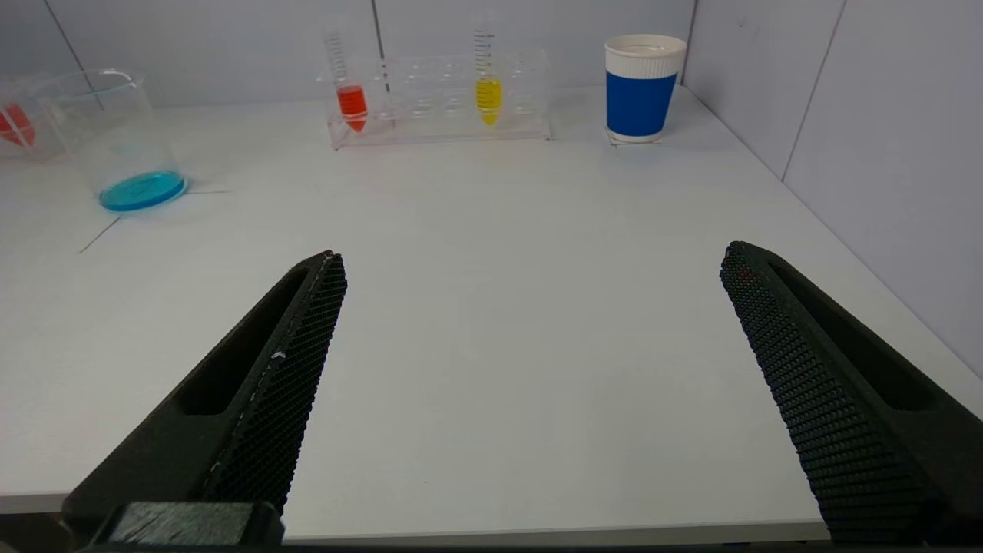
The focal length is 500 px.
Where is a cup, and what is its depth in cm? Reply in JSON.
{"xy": [643, 56], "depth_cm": 45.9}
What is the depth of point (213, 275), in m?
0.37
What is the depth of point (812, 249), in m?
0.36
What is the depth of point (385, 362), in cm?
29.1
